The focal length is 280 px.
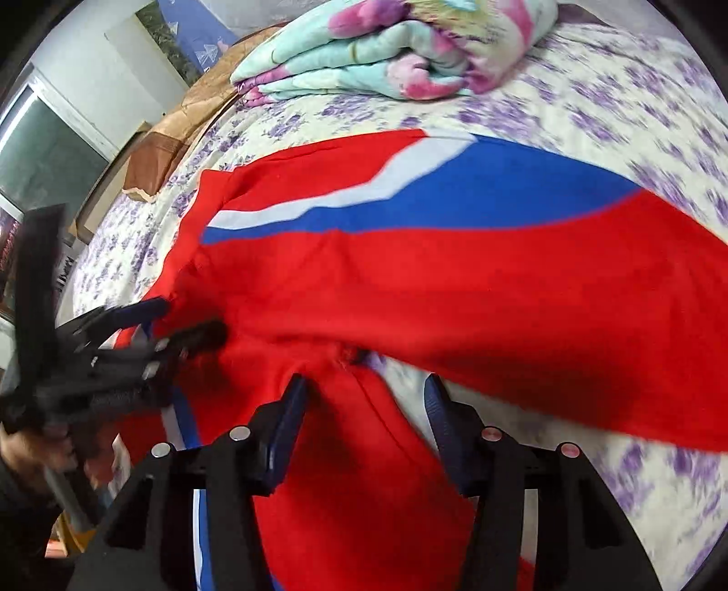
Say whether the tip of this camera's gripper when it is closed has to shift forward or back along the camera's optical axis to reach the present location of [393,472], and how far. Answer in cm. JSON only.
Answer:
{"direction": "back", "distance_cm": 2.5}

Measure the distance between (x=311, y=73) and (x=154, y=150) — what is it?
349mm

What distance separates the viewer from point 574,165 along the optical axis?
0.411 ft

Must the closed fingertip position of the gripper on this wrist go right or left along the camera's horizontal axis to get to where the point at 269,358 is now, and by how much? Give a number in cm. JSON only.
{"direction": "left", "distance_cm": 5.0}

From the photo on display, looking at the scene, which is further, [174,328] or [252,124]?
[252,124]

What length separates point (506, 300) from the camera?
0.366 ft

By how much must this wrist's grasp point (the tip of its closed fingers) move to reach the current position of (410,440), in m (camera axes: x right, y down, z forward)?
(0.018, 0.019, -0.020)

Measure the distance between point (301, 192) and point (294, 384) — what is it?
0.142 metres

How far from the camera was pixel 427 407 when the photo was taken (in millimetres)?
108

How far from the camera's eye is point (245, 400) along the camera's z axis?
13.7 centimetres

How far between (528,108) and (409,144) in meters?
0.116

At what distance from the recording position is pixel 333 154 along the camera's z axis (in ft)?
0.622

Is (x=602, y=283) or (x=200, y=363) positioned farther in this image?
(x=200, y=363)

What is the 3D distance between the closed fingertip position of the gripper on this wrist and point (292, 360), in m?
0.038

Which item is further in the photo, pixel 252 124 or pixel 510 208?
pixel 252 124

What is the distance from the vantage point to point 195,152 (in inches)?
13.14

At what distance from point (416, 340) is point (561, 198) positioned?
0.391 ft

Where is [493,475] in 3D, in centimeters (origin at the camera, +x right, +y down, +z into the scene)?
(3.3, 4.3, 5.8)

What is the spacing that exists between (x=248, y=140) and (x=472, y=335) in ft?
1.134

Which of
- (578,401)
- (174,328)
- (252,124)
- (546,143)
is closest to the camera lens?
(578,401)

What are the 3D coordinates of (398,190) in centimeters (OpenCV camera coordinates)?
(2.0, -7.1, 15.5)

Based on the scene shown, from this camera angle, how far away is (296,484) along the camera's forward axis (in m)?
0.110

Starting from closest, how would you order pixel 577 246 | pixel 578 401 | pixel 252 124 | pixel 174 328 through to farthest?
pixel 578 401
pixel 577 246
pixel 174 328
pixel 252 124

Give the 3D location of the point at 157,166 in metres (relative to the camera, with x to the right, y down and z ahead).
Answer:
(-0.380, -0.263, 0.357)

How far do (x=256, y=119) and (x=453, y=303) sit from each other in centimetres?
38.8

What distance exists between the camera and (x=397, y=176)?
0.161 m

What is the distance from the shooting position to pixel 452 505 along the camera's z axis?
9.2cm
